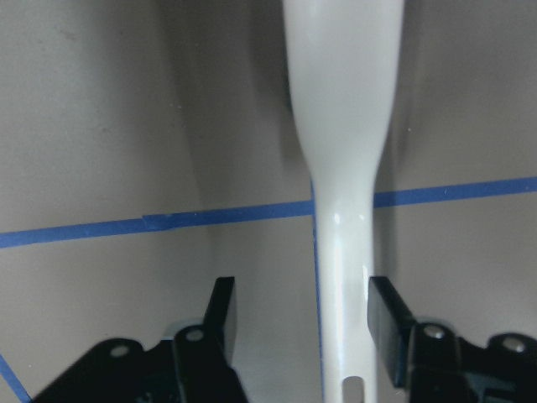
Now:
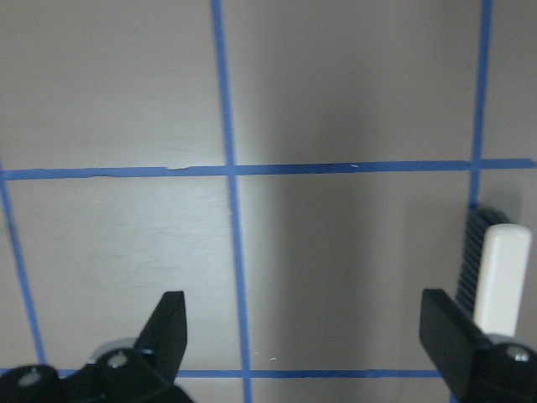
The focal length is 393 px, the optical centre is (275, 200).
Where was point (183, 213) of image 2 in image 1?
out of view
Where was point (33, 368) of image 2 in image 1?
on the gripper
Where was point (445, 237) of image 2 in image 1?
out of view
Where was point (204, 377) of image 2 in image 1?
out of view
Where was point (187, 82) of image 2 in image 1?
out of view
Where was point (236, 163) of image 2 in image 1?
out of view
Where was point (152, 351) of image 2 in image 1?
on the gripper
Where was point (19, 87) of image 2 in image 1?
out of view
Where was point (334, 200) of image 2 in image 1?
out of view
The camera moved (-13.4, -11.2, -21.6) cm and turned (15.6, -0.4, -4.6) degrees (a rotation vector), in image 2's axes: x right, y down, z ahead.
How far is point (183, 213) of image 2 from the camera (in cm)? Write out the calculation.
In image 1: out of view, so can't triangulate
Depth by eye: about 38.9 cm
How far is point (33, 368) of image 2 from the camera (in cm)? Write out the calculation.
In image 1: it moves with the camera, so can't triangulate
Depth by eye: about 9.4 cm
